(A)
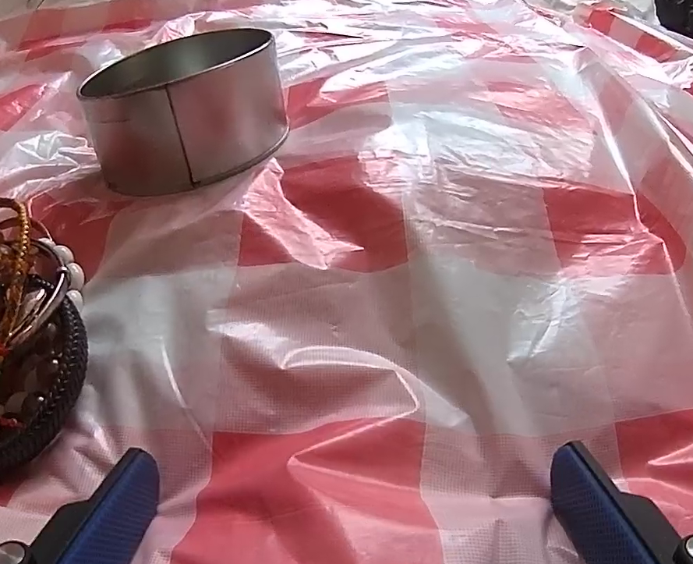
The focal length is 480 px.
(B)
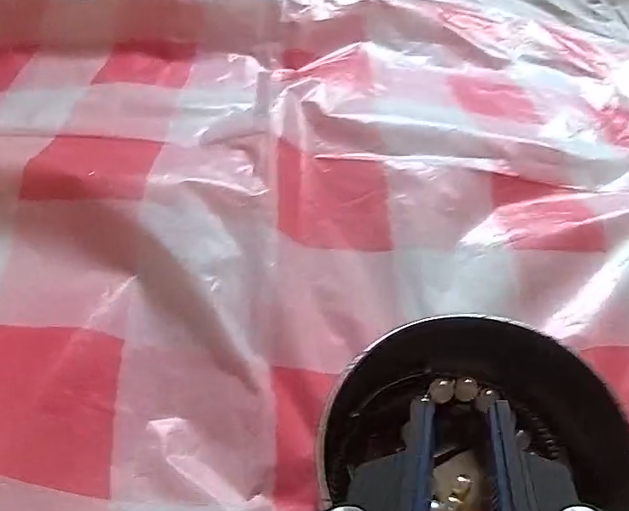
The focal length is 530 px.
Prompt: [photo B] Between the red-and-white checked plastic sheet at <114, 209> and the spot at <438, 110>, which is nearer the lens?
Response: the red-and-white checked plastic sheet at <114, 209>

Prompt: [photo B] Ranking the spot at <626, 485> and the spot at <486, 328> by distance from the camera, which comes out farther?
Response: the spot at <486, 328>

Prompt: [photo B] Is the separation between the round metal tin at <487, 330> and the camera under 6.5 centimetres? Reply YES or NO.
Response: NO

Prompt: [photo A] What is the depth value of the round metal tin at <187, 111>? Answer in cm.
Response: approx. 17.6 centimetres

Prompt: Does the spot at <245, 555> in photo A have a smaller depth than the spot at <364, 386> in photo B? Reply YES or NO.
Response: YES

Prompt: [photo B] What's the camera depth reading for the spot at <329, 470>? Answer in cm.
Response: approx. 13.4 centimetres

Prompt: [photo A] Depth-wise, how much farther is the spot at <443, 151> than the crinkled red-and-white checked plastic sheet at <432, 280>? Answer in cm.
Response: approx. 4.7 centimetres

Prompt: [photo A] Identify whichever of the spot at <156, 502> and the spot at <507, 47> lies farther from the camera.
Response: the spot at <507, 47>

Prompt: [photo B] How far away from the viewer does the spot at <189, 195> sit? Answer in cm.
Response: approx. 20.5 centimetres

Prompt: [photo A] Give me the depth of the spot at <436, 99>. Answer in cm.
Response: approx. 23.6 centimetres

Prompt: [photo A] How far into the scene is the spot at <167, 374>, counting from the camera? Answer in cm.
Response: approx. 12.6 centimetres

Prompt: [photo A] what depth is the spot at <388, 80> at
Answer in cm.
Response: approx. 25.7 centimetres

